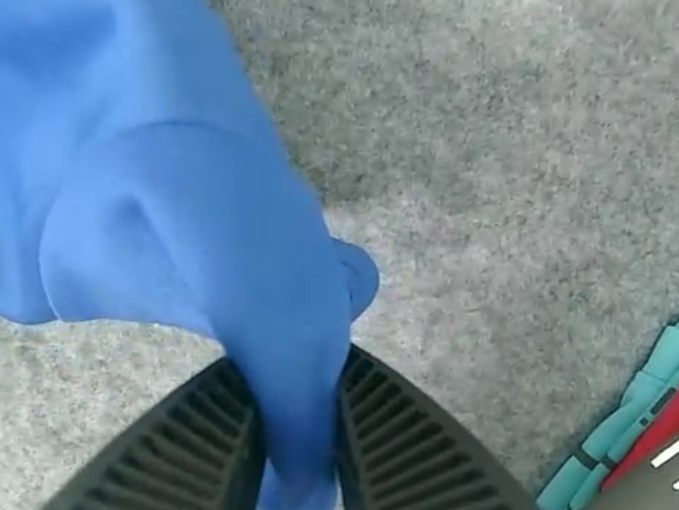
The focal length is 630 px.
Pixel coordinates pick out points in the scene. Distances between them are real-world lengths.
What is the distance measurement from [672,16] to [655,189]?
58mm

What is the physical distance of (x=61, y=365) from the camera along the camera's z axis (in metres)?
0.225

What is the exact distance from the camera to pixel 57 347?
223 mm

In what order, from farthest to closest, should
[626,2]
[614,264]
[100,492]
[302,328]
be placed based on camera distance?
[614,264] > [626,2] > [302,328] > [100,492]

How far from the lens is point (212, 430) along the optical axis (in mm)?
101

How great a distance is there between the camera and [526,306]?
0.750 ft

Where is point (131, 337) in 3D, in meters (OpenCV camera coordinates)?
(-0.072, 0.029, 0.224)

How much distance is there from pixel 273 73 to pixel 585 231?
0.121 meters

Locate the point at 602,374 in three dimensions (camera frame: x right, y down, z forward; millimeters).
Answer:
(98, 44, 237)

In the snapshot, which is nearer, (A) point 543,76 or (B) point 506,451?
(A) point 543,76

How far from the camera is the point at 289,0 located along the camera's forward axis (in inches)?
7.83

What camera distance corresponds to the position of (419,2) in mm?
201

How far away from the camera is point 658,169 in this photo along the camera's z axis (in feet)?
0.718

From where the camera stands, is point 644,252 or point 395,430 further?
point 644,252

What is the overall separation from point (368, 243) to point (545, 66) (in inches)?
3.27

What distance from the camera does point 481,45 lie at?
0.673 feet

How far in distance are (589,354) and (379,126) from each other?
0.378 feet

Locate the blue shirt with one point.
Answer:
(102, 141)
